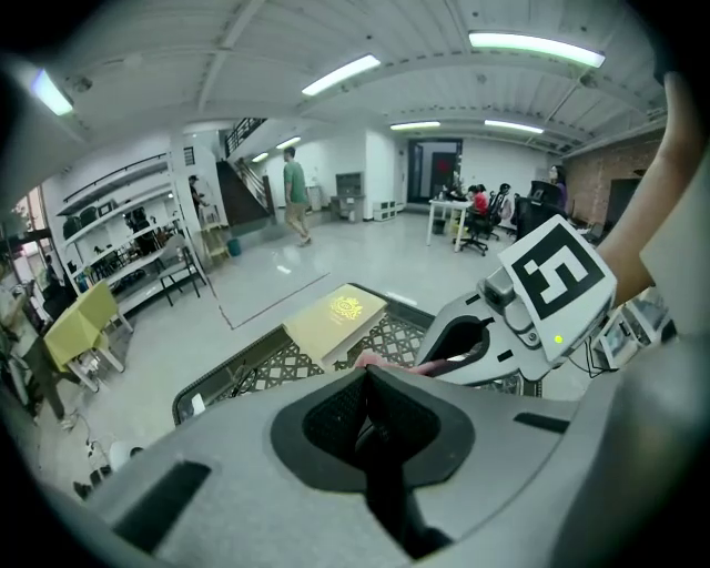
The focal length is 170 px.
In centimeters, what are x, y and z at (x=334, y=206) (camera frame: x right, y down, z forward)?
(-74.9, -210.6, 427.7)

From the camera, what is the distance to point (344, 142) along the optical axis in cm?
336.1

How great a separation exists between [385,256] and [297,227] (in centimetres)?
154.3

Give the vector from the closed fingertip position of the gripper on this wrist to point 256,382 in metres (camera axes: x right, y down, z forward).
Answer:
(-0.230, 0.153, 0.182)

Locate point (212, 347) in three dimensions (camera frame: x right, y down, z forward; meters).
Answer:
(-1.188, 0.502, 1.029)

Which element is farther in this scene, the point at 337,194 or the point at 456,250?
the point at 337,194

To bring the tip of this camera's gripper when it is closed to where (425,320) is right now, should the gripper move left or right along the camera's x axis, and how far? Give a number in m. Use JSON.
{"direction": "right", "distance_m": 0.161}

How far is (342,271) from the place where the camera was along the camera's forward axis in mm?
2017

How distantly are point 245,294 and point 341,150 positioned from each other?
399.4cm

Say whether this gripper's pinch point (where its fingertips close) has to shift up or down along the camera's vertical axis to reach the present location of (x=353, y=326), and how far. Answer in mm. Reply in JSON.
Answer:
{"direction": "down", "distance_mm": 38}

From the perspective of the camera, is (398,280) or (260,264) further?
(260,264)

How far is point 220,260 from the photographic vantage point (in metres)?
2.487

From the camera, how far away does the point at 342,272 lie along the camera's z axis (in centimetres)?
200.3

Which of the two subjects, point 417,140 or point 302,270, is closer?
point 302,270

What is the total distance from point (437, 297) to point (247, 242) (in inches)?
131.20

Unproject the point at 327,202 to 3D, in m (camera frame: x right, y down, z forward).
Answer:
(-0.972, -2.331, 4.435)

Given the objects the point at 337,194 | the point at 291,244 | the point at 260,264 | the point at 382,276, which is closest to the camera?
the point at 382,276

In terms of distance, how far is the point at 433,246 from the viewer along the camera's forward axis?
2.731 meters

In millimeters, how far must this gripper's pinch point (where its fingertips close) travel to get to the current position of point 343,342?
238

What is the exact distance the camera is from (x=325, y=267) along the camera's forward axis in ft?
6.870

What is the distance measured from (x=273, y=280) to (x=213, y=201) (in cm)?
390.9

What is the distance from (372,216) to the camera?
4.395 metres

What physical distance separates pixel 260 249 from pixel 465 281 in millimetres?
3338

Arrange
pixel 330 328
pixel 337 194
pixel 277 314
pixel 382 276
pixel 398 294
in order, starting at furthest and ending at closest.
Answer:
pixel 337 194
pixel 382 276
pixel 398 294
pixel 277 314
pixel 330 328

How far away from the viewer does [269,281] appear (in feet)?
6.083

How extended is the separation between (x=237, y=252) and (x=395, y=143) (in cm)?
493.3

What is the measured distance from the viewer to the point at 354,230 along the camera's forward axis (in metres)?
3.592
